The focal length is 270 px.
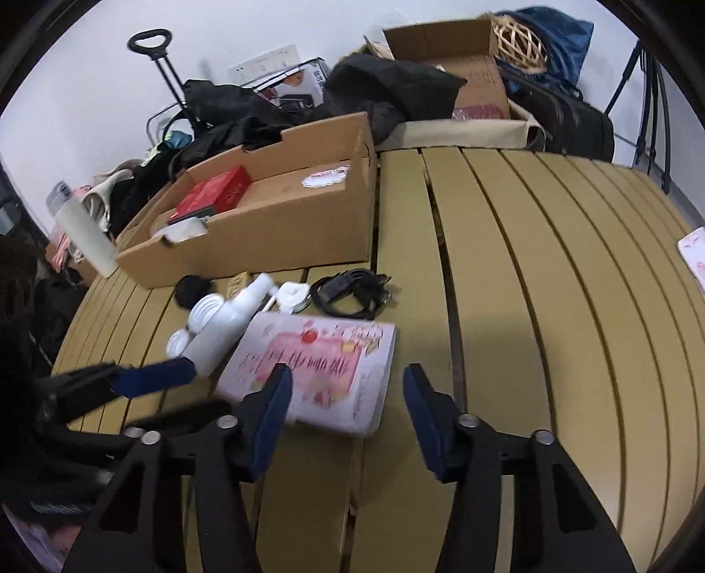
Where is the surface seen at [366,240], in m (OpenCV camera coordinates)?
(0.014, -0.045, 0.205)

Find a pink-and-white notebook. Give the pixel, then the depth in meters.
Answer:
(317,366), 0.154 meters

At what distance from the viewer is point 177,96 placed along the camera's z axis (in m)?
0.492

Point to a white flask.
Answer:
(83, 233)

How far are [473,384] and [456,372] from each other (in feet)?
0.043

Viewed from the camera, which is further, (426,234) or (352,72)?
(352,72)

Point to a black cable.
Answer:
(353, 293)

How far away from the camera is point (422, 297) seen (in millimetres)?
189

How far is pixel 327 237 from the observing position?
0.657 feet

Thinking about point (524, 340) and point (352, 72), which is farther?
point (352, 72)

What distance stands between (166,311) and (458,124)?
472mm

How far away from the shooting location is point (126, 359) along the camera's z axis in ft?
0.752

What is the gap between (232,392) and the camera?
15.1 centimetres

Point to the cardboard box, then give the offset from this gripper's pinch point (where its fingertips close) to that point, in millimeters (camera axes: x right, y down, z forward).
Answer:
(264, 238), offset (-68, -85, 77)

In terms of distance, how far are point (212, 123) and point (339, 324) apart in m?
0.763

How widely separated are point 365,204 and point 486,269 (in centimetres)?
10.9

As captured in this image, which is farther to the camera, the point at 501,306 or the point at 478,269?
the point at 478,269

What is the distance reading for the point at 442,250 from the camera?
0.716ft

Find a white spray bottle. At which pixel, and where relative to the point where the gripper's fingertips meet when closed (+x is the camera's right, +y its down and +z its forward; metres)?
(225, 326), offset (-0.093, -0.016, 0.057)

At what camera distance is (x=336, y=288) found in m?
0.195

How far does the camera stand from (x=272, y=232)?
20.0 centimetres

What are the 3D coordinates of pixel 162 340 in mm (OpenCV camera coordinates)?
(-192, 43, 230)
